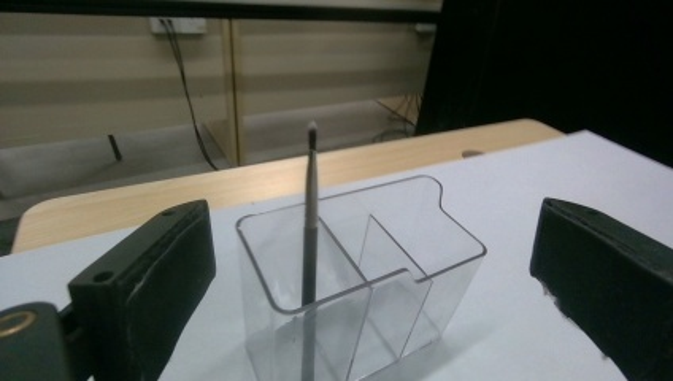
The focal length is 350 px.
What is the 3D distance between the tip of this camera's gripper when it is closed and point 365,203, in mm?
94

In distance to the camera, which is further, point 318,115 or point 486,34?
point 318,115

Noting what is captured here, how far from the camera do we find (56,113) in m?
1.091

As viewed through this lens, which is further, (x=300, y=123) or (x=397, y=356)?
(x=300, y=123)

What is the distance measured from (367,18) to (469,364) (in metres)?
1.053

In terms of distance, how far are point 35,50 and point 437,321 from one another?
51.30 inches

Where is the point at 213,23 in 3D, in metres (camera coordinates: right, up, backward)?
(-0.428, 0.580, -1.183)

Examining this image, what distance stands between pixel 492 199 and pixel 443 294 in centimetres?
23.7

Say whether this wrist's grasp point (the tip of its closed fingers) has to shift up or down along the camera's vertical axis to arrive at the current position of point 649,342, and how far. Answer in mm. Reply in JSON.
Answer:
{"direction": "down", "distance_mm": 20}

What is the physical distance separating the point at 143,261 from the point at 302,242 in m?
0.129

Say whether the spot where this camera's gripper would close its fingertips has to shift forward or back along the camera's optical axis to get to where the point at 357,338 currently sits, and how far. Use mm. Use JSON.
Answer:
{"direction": "forward", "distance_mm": 56}

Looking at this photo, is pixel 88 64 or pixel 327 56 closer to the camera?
pixel 88 64

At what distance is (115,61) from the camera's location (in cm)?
109.3

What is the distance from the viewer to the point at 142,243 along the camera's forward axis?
6.7 cm

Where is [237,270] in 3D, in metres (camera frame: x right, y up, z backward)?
(-0.078, -0.063, -0.270)

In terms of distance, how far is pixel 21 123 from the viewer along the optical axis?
1.060m

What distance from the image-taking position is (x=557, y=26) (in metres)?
1.076

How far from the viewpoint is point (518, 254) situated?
0.323m

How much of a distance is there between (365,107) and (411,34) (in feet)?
2.280

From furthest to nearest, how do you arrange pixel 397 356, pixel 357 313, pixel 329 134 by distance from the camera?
pixel 329 134 → pixel 397 356 → pixel 357 313

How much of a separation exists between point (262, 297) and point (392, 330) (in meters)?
0.082

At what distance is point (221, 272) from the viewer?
0.267 m

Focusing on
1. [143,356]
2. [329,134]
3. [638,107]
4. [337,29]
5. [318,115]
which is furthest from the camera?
[318,115]

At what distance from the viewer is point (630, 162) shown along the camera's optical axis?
0.515 metres

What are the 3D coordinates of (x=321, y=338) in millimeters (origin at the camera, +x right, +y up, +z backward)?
(-7, -65, -151)

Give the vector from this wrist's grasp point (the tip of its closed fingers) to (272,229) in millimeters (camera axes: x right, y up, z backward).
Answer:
(-43, -13, -64)

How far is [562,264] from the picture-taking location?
83 mm
